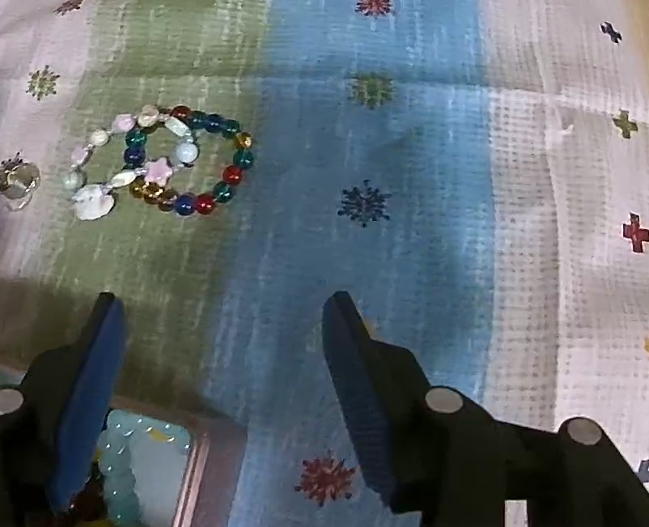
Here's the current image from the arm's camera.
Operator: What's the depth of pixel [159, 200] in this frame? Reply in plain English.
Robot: Roughly 223 mm from the viewpoint.
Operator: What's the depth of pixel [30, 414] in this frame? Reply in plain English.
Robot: Roughly 68 mm from the viewpoint.
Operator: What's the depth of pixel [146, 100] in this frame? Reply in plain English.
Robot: Roughly 240 mm from the viewpoint.
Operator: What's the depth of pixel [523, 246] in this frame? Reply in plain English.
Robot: Roughly 210 mm from the viewpoint.
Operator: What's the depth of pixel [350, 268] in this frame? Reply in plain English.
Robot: Roughly 213 mm from the viewpoint.
